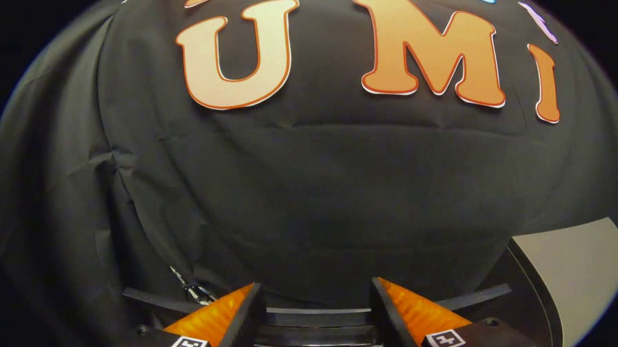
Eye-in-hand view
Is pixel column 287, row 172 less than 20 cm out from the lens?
No.

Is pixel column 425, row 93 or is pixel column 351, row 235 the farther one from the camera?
Pixel column 351, row 235 is the more distant one.

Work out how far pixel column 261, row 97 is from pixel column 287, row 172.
It comes to 20.9 cm.

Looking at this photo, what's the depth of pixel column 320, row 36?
Around 39.1 cm.

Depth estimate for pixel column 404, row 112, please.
It's about 42.8 cm away.

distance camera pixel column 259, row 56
Estimated at 42.0 cm.

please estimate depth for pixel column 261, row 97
Looks like 45.8 cm.

